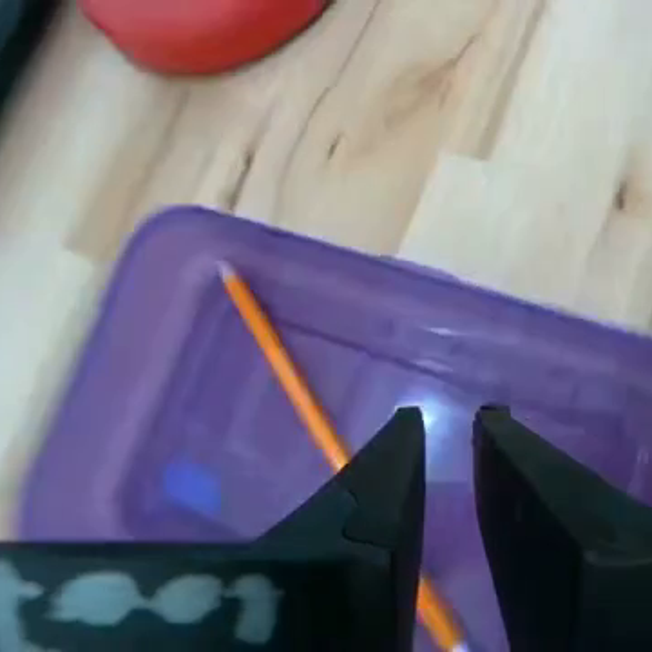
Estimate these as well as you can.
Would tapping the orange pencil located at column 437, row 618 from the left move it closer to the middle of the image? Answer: no
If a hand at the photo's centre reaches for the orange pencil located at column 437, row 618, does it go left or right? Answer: right
